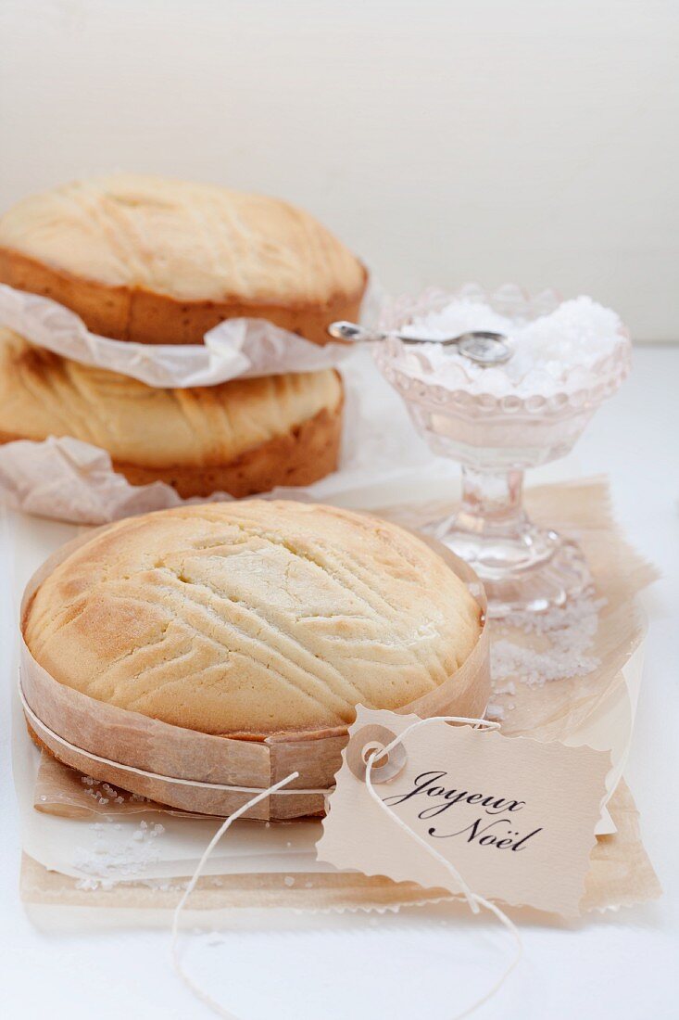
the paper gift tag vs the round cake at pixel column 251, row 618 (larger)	the round cake
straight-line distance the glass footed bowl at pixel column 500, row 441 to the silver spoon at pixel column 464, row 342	4.6 centimeters
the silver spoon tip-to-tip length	7.1 centimeters
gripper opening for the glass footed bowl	7.8 centimeters
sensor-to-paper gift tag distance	56.7 centimeters
